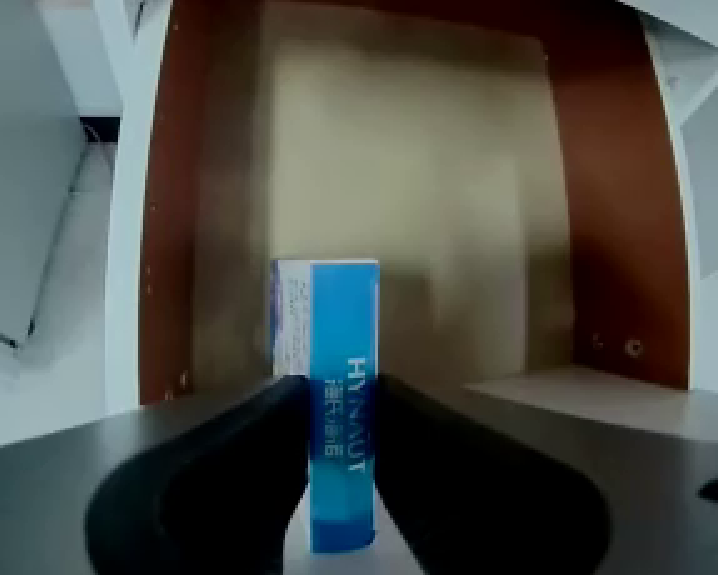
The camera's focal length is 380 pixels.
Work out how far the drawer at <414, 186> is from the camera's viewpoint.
Maybe 25.7 centimeters.
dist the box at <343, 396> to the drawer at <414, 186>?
18.1 centimeters or so.
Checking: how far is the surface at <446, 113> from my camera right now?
That's 26.2 centimeters.
